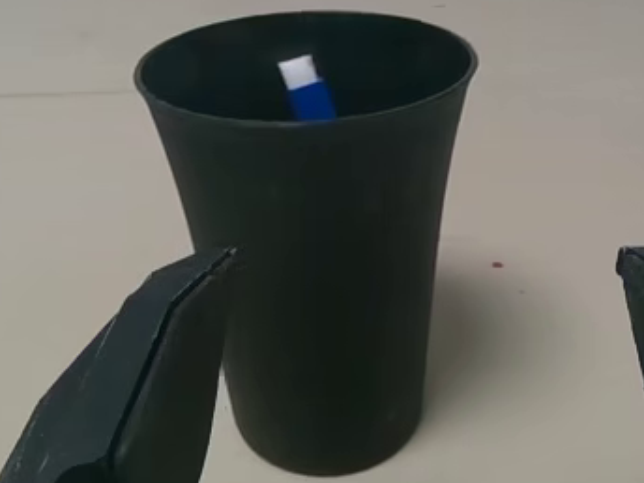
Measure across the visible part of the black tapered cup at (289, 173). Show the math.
Actual size ≈ 13.0 cm
Endpoints: (247, 445), (314, 12)
Apparent size = √((314 - 247)² + (445 - 12)²) = 438 px
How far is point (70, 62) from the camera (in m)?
0.541
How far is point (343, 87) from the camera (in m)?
0.219
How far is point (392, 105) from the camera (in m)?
0.214
